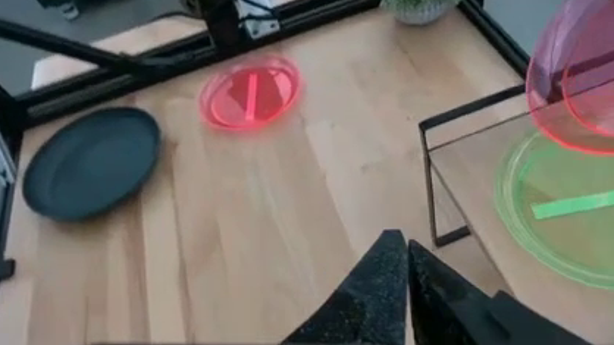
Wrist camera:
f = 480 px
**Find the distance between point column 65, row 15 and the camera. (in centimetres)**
268.6 cm

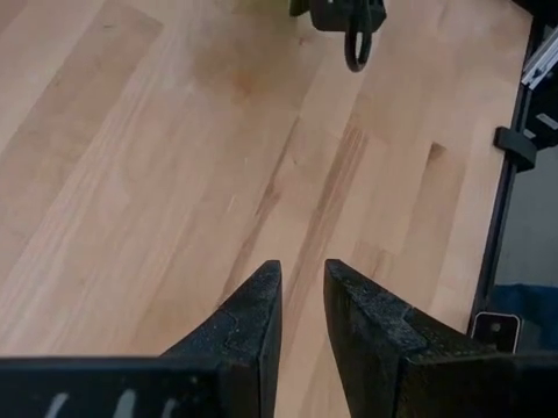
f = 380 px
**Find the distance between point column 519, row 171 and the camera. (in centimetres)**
44.7 cm

